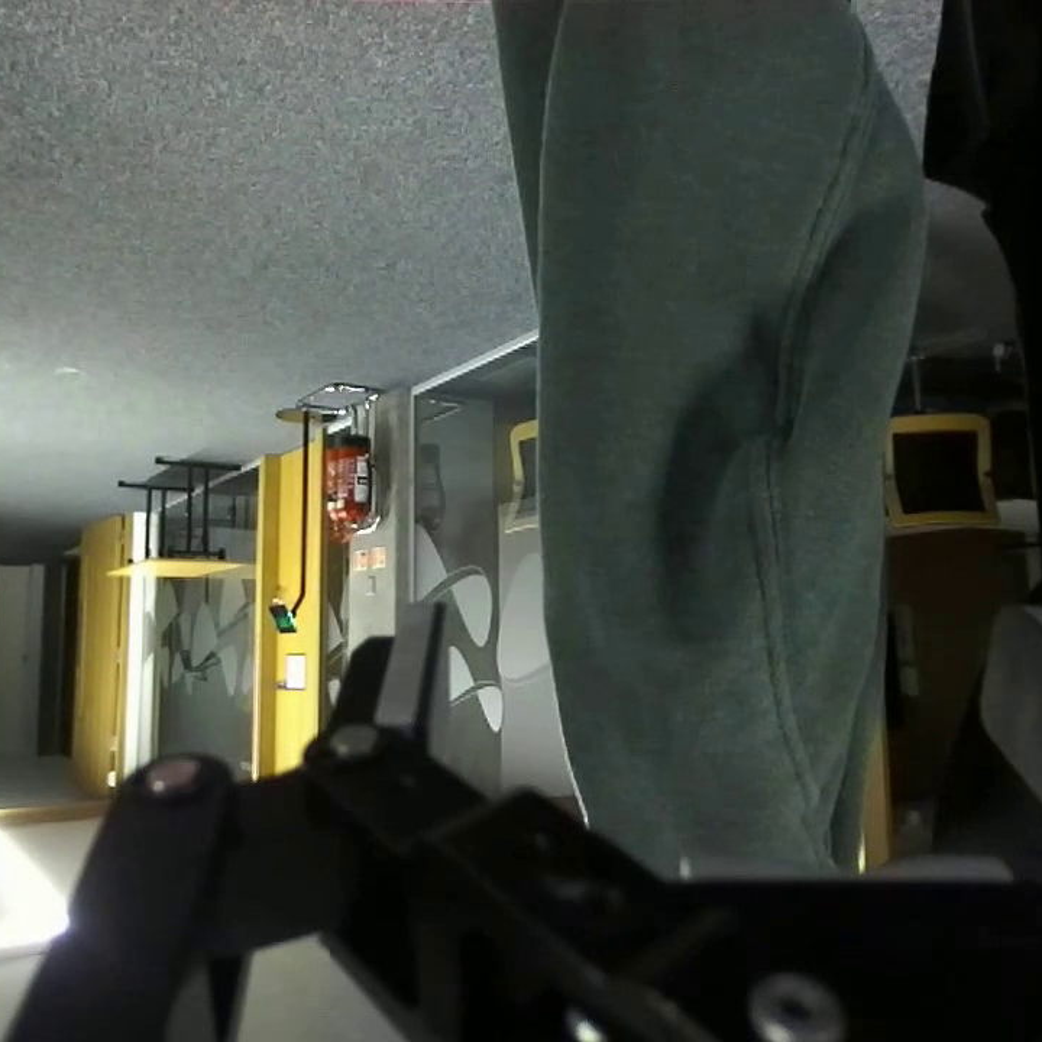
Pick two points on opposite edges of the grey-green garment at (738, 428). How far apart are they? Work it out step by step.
True size ≈ 8.3 cm
Edges: (540, 445), (886, 416)
Size in pixels = √((886 − 540)² + (445 − 416)²) = 347 px
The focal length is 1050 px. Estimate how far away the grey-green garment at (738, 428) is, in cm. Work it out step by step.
Depth = focal length × true size / size in pixels = 1050 × 8.3 / 347 = 25.1 cm
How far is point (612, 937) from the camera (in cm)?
8.1
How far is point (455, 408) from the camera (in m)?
5.090
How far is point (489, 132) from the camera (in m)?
2.744
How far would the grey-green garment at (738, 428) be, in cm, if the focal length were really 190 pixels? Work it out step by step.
Depth = focal length × true size / size in pixels = 190 × 8.3 / 347 = 4.5 cm
